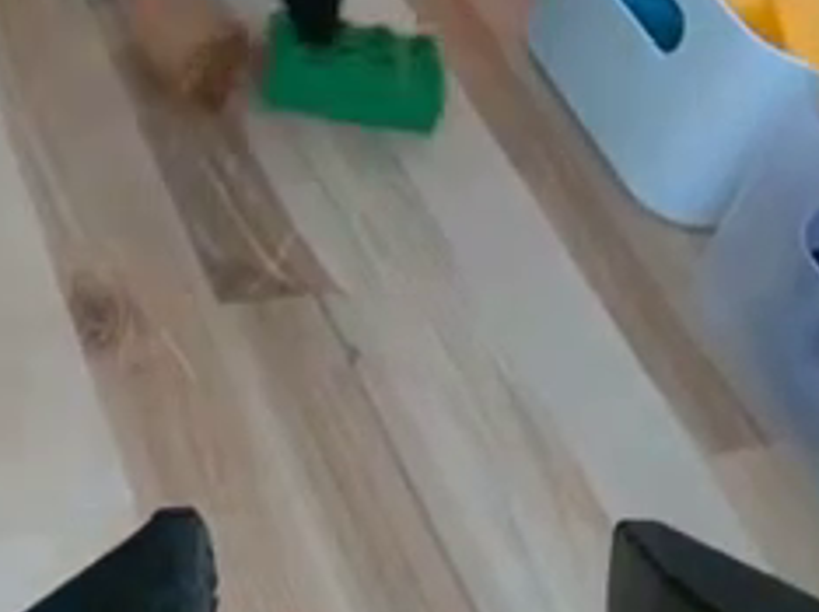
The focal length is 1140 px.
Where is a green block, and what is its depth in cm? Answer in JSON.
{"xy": [362, 82], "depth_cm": 39.6}
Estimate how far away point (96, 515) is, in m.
0.285
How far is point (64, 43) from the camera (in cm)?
39.2
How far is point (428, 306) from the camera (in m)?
0.362
